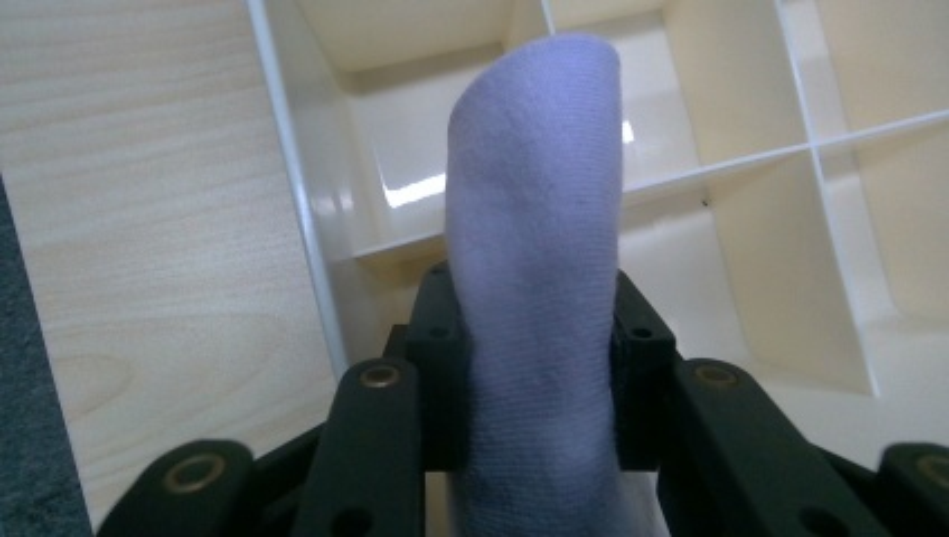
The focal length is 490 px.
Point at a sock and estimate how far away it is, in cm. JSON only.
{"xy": [536, 157], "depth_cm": 7.9}
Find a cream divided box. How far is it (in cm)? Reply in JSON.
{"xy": [786, 133], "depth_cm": 12.4}
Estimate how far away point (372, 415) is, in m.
0.063
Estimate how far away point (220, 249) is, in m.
0.152
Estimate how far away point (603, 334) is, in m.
0.081
